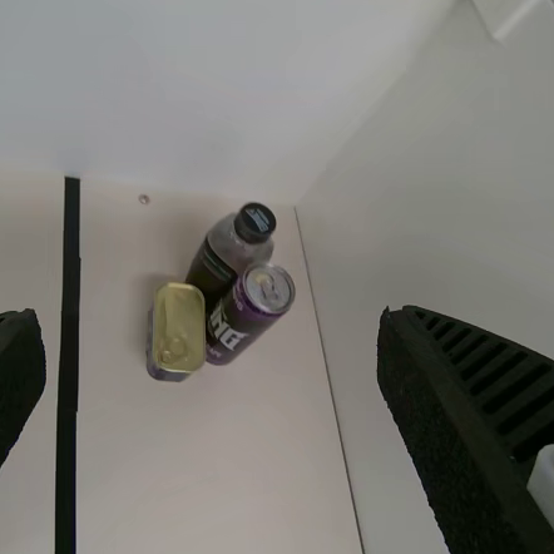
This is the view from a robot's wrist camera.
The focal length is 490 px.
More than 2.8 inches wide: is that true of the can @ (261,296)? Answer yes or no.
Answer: No
